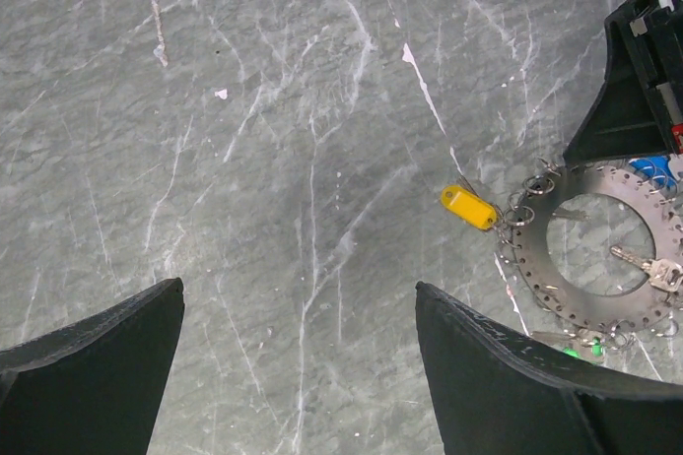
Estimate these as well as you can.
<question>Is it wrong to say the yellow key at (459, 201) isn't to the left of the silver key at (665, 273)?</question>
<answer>Yes.</answer>
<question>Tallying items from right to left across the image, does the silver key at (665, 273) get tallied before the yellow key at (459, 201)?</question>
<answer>Yes.</answer>
